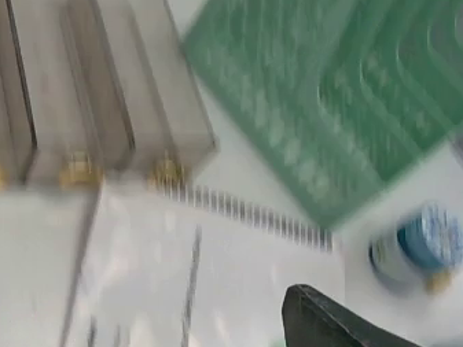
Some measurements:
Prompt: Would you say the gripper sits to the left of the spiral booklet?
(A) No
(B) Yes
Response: B

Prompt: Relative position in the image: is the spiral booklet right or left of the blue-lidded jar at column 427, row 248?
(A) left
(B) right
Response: A

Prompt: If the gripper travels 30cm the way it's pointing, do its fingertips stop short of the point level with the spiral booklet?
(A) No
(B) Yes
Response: A

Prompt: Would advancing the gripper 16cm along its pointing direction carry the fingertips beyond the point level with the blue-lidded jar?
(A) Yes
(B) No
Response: B

